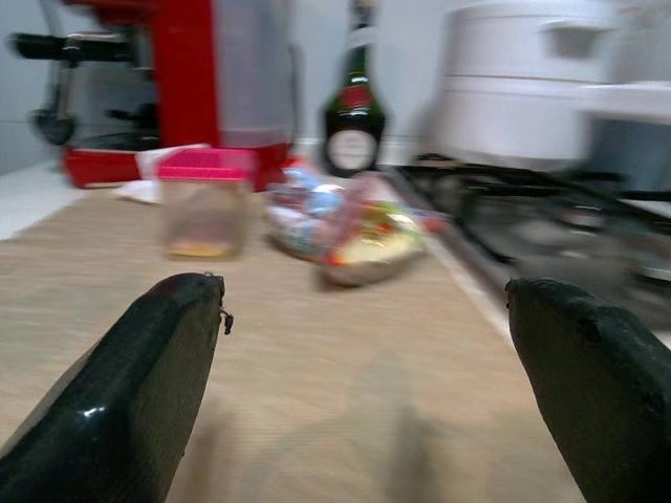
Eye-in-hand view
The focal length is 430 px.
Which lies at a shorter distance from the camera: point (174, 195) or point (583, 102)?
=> point (174, 195)
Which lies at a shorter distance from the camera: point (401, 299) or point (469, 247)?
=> point (401, 299)
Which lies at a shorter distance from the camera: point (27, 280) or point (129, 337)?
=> point (129, 337)
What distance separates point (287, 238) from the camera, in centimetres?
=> 29.4
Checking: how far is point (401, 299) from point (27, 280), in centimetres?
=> 22.1
